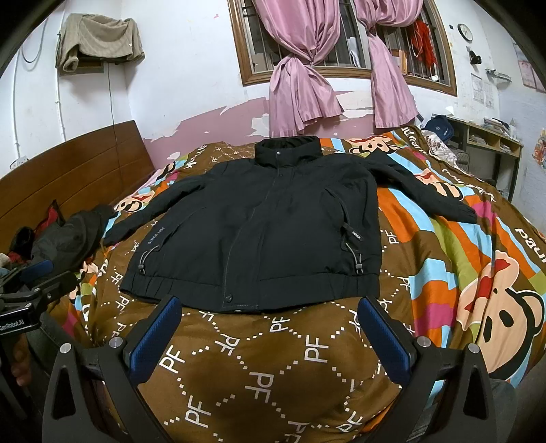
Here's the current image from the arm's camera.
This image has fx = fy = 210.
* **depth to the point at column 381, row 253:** 0.333 metres
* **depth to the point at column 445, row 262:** 0.297 metres
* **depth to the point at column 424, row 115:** 1.084 metres
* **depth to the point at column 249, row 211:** 0.437 metres
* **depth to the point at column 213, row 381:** 0.174 metres
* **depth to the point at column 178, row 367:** 0.185 metres
